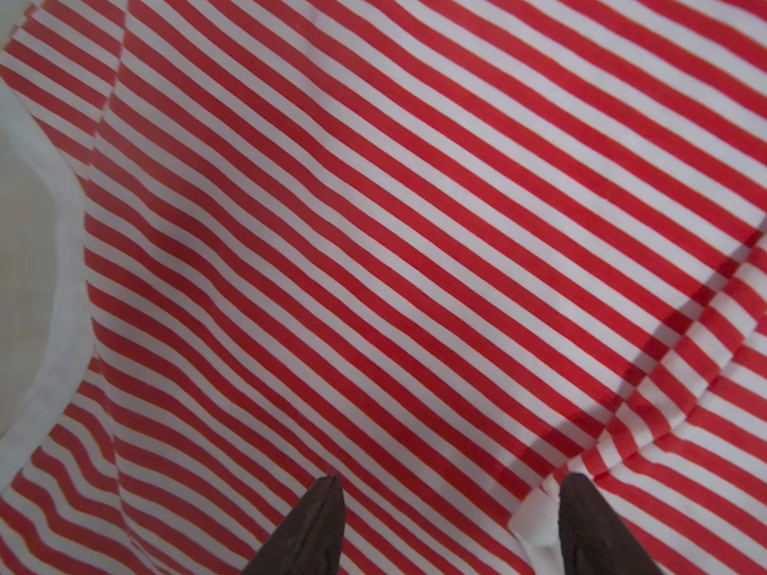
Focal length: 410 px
Query: How far does the hand have to reach forward to get level with the striped cloth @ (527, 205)?
Result: 5.4 cm.
Query: How far should the hand move laterally to line up with the striped cloth?
Result: Right by 2.5 cm.
Query: Robot, how far up or down in your own frame do you need to shift to line up with the striped cloth?
Result: Up by 5.1 cm.
